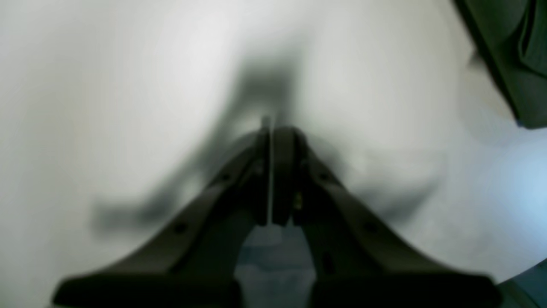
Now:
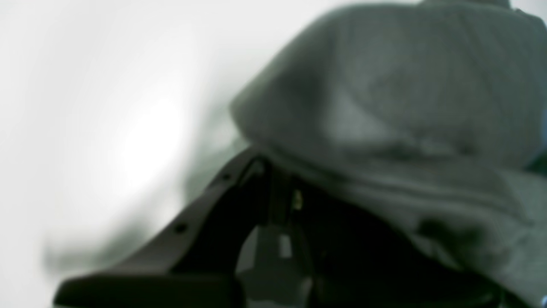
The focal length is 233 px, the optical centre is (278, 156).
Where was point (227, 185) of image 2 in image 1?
on the gripper
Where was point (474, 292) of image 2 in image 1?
on the gripper
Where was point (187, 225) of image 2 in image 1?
on the gripper
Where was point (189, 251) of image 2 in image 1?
on the gripper
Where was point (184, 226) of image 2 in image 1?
on the gripper
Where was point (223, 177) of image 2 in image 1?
on the gripper
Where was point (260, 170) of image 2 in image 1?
on the gripper
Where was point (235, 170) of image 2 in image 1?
on the gripper
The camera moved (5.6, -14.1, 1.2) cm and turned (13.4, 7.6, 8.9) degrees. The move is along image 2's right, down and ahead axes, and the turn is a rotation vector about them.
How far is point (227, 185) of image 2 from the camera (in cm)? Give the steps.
In image 1: it moves with the camera, so can't triangulate
Depth ≈ 8.1 cm
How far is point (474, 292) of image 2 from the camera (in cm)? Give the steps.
In image 1: it moves with the camera, so can't triangulate
Depth ≈ 4.1 cm
